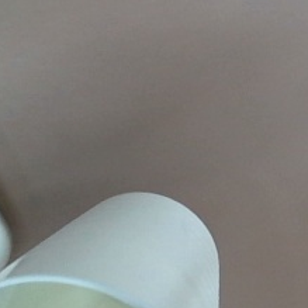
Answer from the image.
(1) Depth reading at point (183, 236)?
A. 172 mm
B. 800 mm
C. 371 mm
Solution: A
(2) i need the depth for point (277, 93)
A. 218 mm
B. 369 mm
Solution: B
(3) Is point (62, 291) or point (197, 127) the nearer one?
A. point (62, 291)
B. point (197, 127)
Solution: A
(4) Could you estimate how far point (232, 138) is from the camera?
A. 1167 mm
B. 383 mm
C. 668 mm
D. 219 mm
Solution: B
